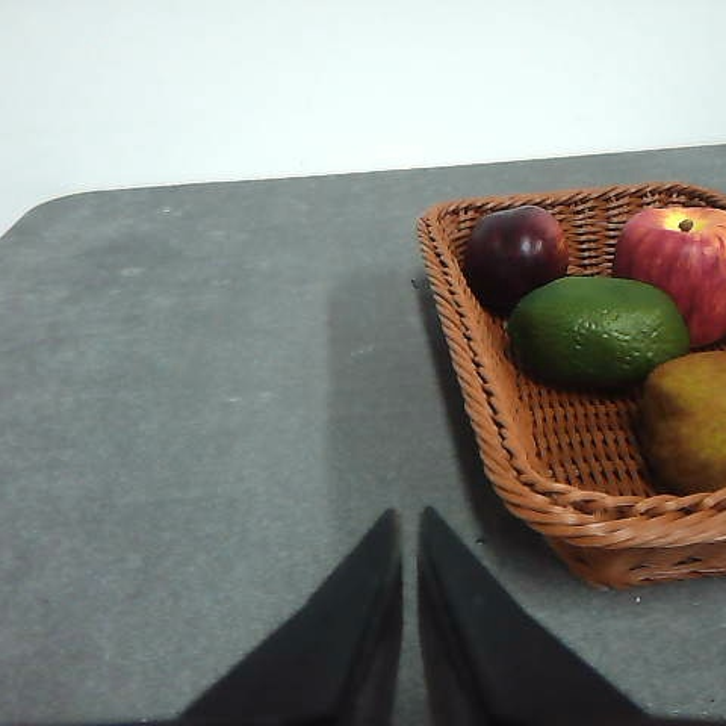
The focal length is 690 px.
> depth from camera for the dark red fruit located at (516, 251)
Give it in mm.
~380 millimetres
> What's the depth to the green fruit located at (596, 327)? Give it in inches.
~12.3 inches
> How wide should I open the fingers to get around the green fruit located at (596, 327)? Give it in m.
~0.055 metres
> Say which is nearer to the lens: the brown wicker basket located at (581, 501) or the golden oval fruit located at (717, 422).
The brown wicker basket
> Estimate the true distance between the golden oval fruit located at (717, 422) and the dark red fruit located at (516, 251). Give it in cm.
~16.1 centimetres
